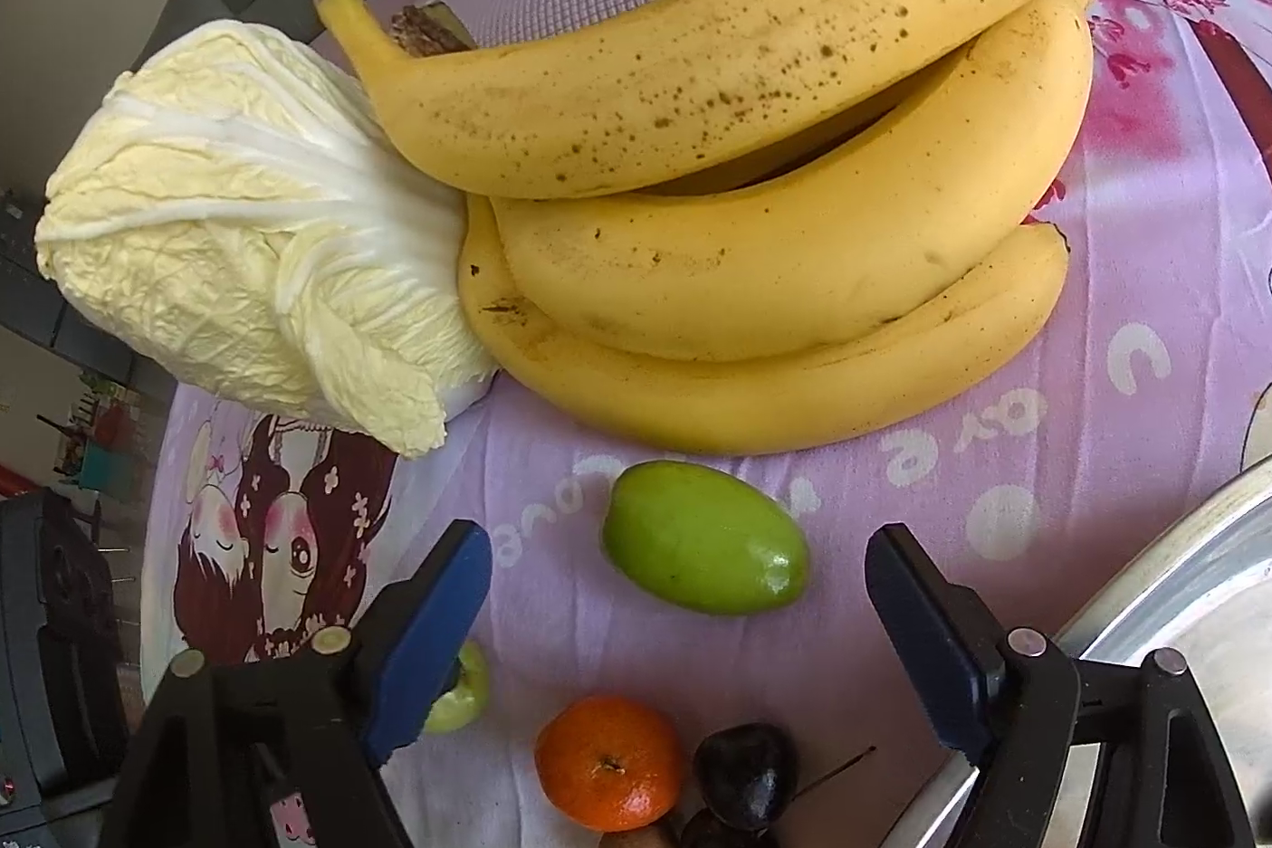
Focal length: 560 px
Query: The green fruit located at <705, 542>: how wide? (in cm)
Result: 3.5 cm
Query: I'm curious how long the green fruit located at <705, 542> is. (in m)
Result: 0.051 m
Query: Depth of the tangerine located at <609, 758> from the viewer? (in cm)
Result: 11.4 cm
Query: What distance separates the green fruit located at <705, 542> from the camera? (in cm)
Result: 12.6 cm
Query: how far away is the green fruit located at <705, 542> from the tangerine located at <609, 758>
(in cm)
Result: 6.2 cm
